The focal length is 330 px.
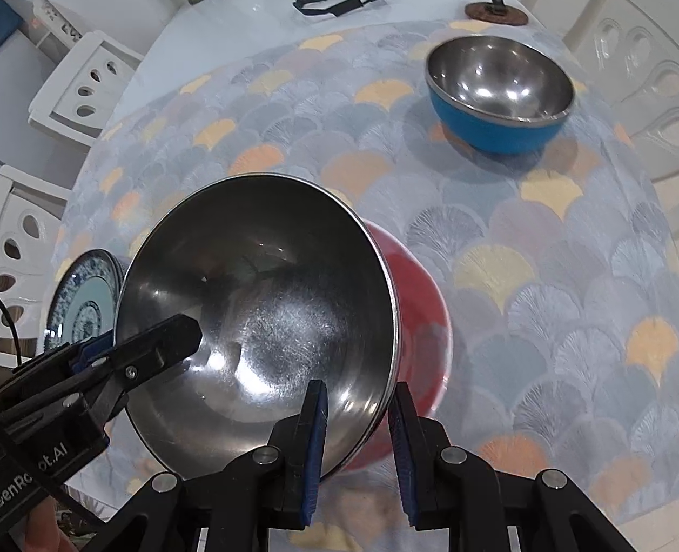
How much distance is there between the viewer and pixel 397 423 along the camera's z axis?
0.309 ft

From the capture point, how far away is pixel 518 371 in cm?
18.7

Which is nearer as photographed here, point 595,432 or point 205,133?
point 595,432

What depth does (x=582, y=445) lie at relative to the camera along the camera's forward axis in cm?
15.6

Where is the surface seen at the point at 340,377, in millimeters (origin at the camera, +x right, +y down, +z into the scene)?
(0, 44, 140)

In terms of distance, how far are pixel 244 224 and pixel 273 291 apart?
0.113 ft

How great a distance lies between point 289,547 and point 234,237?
9.05 inches

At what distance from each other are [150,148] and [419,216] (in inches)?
14.53

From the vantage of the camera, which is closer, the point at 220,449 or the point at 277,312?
the point at 220,449

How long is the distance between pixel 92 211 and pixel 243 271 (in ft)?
1.303

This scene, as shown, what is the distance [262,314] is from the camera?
157 mm

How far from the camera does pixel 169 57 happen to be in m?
0.523

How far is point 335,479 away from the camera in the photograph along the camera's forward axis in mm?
198

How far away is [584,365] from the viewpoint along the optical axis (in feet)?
0.572

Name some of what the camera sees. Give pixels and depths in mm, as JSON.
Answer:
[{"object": "blue bowl", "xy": [500, 97], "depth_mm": 233}]

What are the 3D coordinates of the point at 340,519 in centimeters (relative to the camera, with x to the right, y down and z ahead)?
(-0.1, 17.0, 18.9)

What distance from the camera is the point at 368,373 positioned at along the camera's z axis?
12.9 centimetres

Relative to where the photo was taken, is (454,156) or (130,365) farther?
(454,156)
